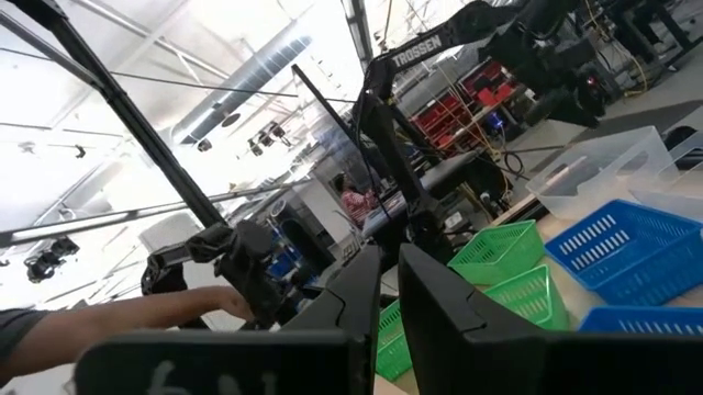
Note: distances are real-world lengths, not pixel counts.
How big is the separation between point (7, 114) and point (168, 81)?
108.9 centimetres

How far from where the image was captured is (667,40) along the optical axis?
170.80 inches

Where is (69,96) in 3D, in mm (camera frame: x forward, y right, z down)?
(2565, -2073, -760)

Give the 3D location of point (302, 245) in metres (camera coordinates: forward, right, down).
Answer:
(2.490, -0.363, 0.312)

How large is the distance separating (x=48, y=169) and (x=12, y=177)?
244mm

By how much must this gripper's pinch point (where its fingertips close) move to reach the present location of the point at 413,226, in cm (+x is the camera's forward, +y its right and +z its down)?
(65.9, 11.5, 3.8)

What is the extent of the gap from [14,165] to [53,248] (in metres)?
1.226

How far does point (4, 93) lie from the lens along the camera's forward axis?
2.245m

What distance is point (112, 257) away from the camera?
381.8 centimetres

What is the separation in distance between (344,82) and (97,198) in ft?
9.498

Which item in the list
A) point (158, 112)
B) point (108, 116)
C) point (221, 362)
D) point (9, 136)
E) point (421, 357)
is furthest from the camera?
point (158, 112)

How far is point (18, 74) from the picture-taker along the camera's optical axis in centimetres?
220.2

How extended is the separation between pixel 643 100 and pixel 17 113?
226.87 inches

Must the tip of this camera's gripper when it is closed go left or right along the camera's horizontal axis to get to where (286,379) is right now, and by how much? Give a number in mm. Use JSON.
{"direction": "left", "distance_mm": 17}

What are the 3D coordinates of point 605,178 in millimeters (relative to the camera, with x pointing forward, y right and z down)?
(585, 415, -37)

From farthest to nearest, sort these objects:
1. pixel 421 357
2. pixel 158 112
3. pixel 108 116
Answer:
pixel 158 112 → pixel 108 116 → pixel 421 357

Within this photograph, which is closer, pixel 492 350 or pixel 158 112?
pixel 492 350

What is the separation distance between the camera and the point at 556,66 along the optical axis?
1.809 feet

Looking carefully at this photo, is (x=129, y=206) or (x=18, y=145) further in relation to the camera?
(x=129, y=206)

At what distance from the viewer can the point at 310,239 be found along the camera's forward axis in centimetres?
250.5

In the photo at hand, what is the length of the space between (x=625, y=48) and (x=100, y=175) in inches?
248.45

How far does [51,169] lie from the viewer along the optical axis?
2.979 m

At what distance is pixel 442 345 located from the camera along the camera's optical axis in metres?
0.070

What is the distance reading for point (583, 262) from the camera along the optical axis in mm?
506

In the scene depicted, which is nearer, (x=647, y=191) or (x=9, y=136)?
(x=647, y=191)

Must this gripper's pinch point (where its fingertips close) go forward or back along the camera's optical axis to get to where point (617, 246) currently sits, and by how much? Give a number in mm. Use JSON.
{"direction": "forward", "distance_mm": 377}

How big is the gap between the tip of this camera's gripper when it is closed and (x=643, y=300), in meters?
0.377
